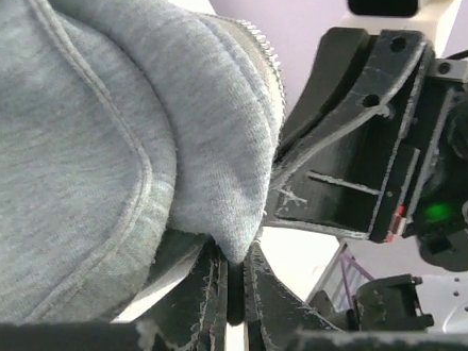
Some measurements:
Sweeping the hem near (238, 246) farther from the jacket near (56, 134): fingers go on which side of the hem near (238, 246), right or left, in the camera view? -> left
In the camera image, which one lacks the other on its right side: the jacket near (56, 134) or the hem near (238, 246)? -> the hem
